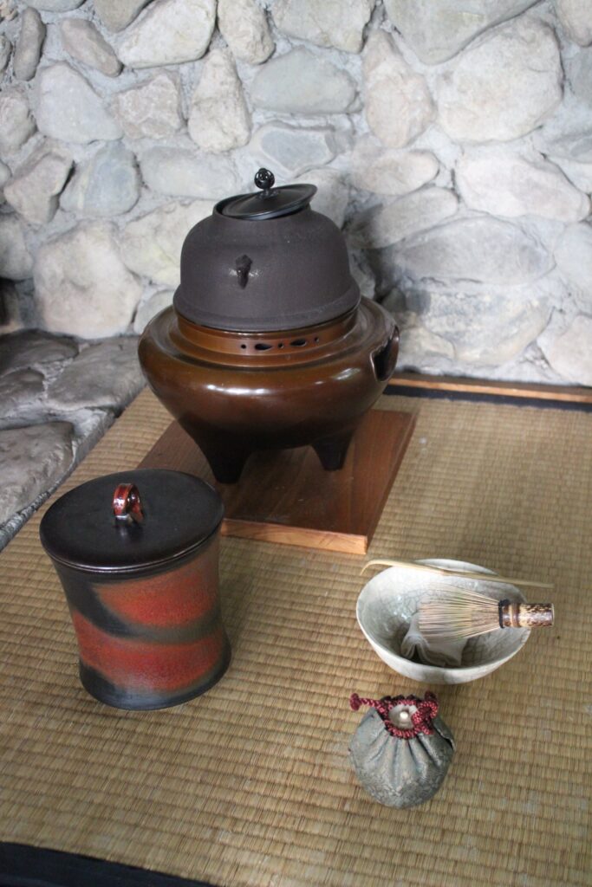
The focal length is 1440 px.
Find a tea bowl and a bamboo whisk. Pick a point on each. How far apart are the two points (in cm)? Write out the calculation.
Tea bowl: at (402, 604), depth ≈ 110.0 cm
Bamboo whisk: at (477, 615), depth ≈ 105.0 cm
Gap across the image ≈ 5.1 cm
Depth gap = 110.0 - 105.0 = 5.0 cm
Straight-line distance = √(gap across the image² + depth gap²) = √(5.1² + 5.0²) = 7.1 cm
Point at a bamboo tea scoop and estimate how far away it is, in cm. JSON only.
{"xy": [454, 573], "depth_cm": 109.1}
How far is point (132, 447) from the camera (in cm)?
134.2
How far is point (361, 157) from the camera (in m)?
1.36
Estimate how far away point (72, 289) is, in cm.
152.0
